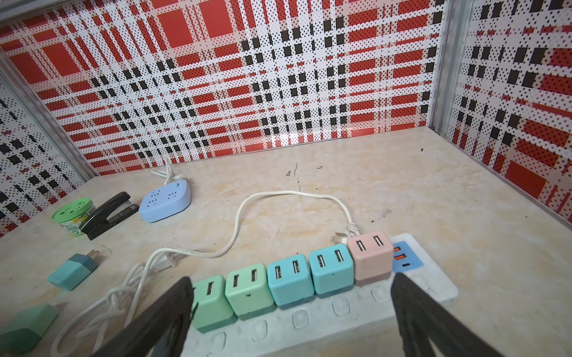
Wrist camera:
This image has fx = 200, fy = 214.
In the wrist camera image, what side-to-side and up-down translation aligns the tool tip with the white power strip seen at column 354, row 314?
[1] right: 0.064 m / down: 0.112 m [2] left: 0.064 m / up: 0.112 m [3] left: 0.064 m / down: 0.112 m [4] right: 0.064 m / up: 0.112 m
[1] right: 0.064 m / down: 0.112 m
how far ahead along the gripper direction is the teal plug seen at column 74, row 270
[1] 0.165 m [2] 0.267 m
[1] 0.165 m
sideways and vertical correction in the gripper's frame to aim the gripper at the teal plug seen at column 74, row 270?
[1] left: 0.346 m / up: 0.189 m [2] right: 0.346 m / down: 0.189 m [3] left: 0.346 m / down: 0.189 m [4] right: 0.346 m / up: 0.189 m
[3] left: 0.346 m / down: 0.189 m
